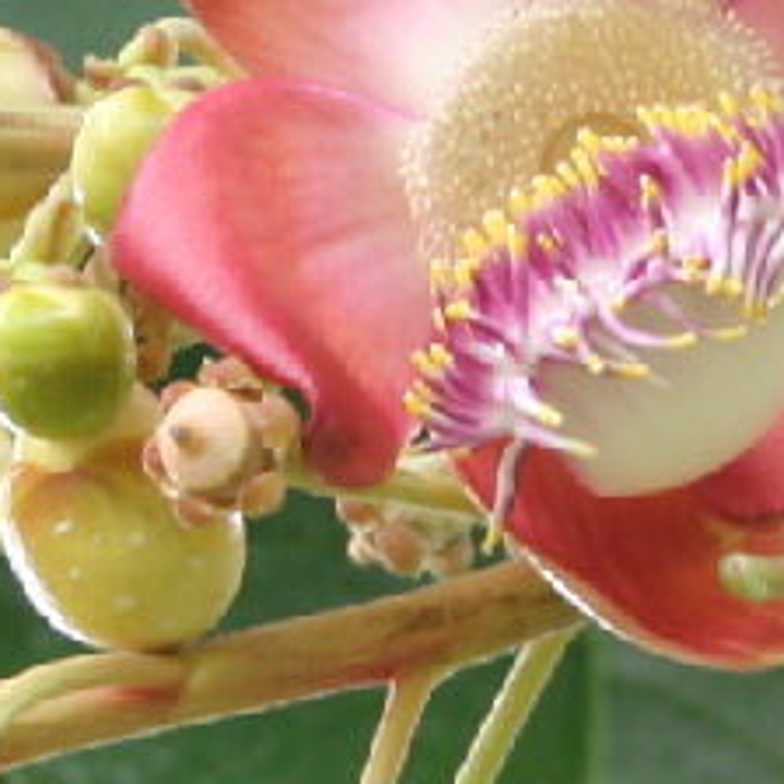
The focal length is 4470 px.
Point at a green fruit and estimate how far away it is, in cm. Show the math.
Location: (113, 551)
Edge pixels: (5, 484), (222, 614)
Apparent span = sqrt((222 - 5)**2 + (614 - 484)**2) = 253 px
Physical span ~ 2.3 cm
Distance = focal length * physical span / apparent span = 4470 * 2.3 / 253 = 40.6 cm
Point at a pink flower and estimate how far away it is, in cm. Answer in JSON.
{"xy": [677, 166], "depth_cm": 40.8}
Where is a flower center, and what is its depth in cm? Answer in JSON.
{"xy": [649, 295], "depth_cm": 40.0}
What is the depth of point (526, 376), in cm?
39.7
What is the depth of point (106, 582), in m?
0.401
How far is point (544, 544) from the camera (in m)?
0.401
